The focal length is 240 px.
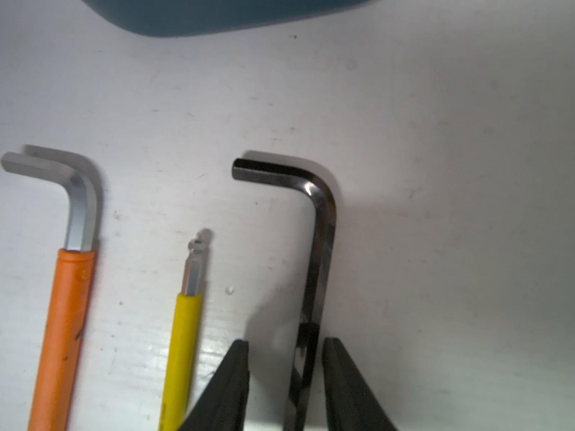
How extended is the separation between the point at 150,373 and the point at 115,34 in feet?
0.370

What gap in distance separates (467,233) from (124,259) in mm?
120

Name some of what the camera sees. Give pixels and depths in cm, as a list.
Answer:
- black hex key [325,224]: 8.4 cm

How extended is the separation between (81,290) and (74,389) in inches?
1.40

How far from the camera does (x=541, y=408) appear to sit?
8.5 cm

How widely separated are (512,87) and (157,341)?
0.482 ft

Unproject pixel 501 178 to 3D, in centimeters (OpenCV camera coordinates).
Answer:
(7.3, -1.2, 8.4)

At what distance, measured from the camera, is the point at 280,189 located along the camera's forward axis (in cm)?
8.4

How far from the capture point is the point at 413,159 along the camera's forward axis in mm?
84

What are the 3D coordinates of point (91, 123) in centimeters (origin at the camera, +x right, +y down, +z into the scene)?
(-7.0, -3.0, 8.3)

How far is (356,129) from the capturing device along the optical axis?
0.275ft

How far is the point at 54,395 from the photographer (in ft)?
0.266

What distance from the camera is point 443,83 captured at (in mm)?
83

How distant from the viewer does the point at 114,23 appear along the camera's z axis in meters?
0.082

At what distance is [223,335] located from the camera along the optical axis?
8.4 centimetres
